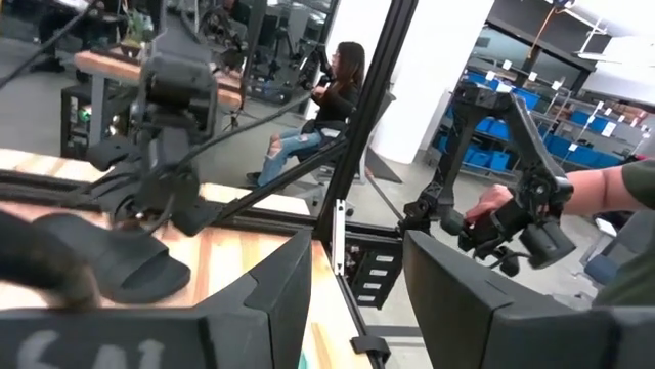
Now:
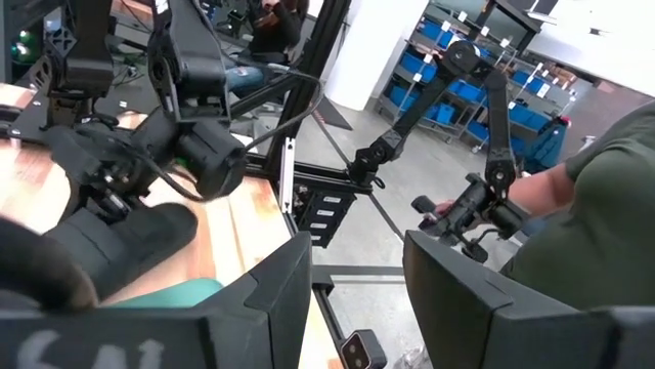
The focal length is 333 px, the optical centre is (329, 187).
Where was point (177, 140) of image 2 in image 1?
moved
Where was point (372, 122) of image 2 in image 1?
[422, 174]
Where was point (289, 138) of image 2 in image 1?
[339, 200]
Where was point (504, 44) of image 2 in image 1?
[555, 86]
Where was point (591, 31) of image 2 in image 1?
[652, 65]
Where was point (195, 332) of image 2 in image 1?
on the gripper
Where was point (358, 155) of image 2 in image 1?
[406, 210]
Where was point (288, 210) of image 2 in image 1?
[340, 271]
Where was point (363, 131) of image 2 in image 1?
[414, 184]
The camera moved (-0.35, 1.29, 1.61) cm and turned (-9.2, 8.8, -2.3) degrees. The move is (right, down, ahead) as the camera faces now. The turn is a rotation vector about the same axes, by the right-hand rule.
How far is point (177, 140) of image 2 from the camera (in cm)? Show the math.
In image 1: it moved, so can't triangulate
Depth ≈ 37.1 cm
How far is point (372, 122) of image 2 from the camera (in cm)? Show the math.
In image 1: (422, 174)
Lens distortion: small
Without the rotation = (422, 174) rotated by (9.2, -8.8, 2.3) degrees = (371, 124)
Shift in y = 124 - 122 = 2 px, too small to triangulate
Depth ≈ 505.4 cm
